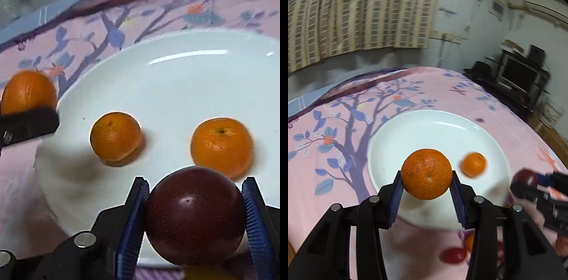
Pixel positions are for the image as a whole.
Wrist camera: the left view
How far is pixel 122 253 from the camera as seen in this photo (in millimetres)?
77

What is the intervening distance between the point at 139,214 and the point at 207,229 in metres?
0.025

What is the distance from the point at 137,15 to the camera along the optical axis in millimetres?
444

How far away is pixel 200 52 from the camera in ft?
0.996

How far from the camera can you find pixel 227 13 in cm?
37.5

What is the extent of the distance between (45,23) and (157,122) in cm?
37.3

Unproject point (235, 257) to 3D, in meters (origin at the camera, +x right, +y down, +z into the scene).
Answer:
(0.058, 0.077, 0.171)

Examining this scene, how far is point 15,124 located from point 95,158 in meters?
0.118

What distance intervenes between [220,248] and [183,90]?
0.209 metres

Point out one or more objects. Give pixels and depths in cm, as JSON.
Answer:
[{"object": "dark red plum", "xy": [194, 215], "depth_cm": 9.9}]

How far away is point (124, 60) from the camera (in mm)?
323

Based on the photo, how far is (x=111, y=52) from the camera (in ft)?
1.330

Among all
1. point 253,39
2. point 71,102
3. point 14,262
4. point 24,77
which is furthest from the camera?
point 71,102

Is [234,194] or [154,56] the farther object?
[154,56]

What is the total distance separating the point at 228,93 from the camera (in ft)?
0.866

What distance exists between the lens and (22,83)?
0.176 meters

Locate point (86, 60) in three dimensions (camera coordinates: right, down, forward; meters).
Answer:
(-0.080, -0.112, 0.407)

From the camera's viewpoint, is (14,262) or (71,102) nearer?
(14,262)
